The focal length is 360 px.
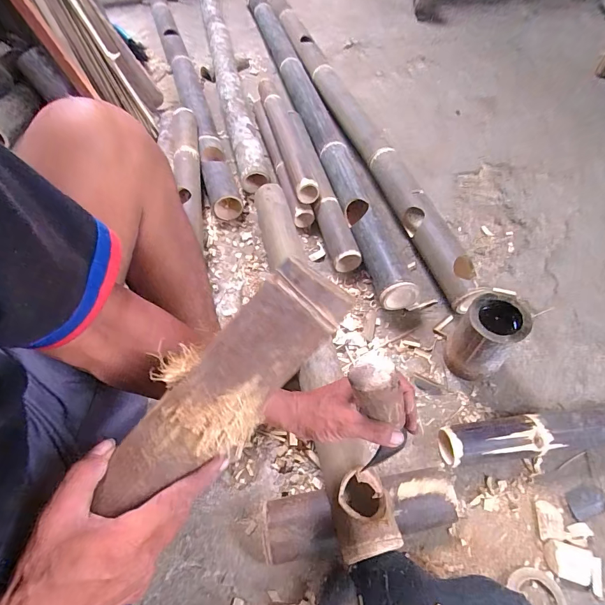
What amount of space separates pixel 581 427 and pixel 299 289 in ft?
1.805

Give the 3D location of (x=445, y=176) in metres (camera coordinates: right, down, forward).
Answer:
(0.403, -0.353, 1.022)

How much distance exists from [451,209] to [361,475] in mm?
707

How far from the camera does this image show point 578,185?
0.970 m

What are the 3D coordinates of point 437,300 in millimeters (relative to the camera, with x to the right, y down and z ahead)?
(287, -3, 764)

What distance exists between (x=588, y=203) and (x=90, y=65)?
131.1 centimetres

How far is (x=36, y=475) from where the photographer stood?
0.331 meters

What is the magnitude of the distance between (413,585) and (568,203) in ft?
3.131

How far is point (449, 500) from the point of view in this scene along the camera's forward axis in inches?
19.93

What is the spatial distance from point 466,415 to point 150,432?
1.779 feet

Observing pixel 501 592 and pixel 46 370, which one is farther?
pixel 501 592

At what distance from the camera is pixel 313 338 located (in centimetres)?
27.5

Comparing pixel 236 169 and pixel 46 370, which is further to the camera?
pixel 236 169

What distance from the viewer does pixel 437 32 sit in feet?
4.834

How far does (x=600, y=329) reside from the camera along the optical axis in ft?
2.352

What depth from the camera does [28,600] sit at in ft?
0.749

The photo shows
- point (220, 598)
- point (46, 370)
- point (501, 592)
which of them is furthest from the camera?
point (220, 598)

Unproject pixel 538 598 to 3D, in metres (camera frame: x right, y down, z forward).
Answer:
(0.327, 0.410, 0.481)

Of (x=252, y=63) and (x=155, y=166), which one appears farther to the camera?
(x=252, y=63)

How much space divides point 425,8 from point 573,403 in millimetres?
1621

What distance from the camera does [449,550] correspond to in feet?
1.690

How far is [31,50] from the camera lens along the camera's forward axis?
2.827 feet

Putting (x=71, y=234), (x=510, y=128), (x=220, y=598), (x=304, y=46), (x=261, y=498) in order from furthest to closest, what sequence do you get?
(x=304, y=46) → (x=510, y=128) → (x=261, y=498) → (x=220, y=598) → (x=71, y=234)
